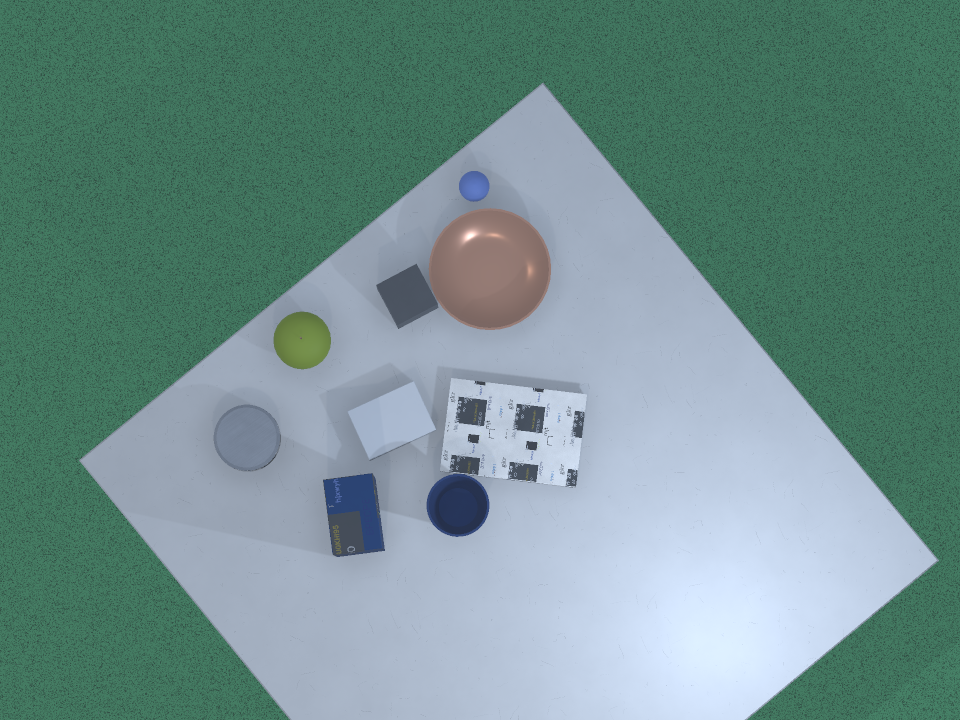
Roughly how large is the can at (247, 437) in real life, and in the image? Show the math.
Physical size ≈ 8.5 cm
Edges: (247, 405), (247, 471)
Size in the image = 471 - 405 = 66 px
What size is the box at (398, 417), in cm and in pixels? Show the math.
Physical size ≈ 9.4 cm
Edges: (358, 436), (424, 405)
Size in the image = √((424 - 358)² + (436 - 405)²) = 73 px
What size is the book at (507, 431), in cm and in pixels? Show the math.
Physical size ≈ 17.5 cm
Edges: (445, 424), (580, 441)
Size in the image = √((580 - 445)² + (441 - 424)²) = 136 px
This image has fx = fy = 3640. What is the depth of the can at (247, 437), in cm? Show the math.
Depth = focal length · physical size / size in the image = 3640 · 8.5 / 66 = 468.8 cm
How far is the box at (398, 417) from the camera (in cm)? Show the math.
Depth = focal length · physical size / size in the image = 3640 · 9.4 / 73 = 468.7 cm
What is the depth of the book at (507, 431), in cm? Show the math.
Depth = focal length · physical size / size in the image = 3640 · 17.5 / 136 = 468.4 cm
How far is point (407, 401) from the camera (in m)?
4.675
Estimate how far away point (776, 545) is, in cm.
468.9
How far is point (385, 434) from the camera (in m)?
4.672
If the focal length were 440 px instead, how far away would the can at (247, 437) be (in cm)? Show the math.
Depth = focal length · physical size / size in the image = 440 · 8.5 / 66 = 56.7 cm
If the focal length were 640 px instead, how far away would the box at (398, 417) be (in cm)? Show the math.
Depth = focal length · physical size / size in the image = 640 · 9.4 / 73 = 82.4 cm
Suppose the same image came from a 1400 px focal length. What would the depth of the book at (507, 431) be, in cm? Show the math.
Depth = focal length · physical size / size in the image = 1400 · 17.5 / 136 = 180.1 cm
